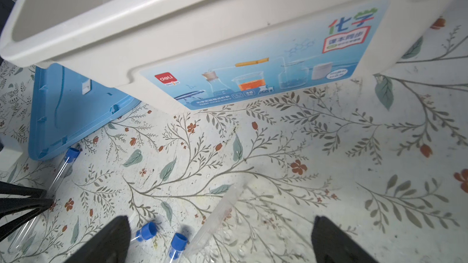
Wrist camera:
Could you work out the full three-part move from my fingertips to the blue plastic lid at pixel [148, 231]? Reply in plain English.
80 millimeters left, 122 millimeters down and 83 millimeters forward to reach the blue plastic lid at pixel [148, 231].
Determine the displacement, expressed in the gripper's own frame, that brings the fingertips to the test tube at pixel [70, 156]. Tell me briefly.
You'd move 238 millimeters left, 111 millimeters down and 195 millimeters forward.
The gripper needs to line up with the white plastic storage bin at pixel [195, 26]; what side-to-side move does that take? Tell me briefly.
I'd say 14 millimeters left.
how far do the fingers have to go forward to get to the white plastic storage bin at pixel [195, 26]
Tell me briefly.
Approx. 68 millimeters.
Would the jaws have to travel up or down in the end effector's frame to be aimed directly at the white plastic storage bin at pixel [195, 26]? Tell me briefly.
Go up.
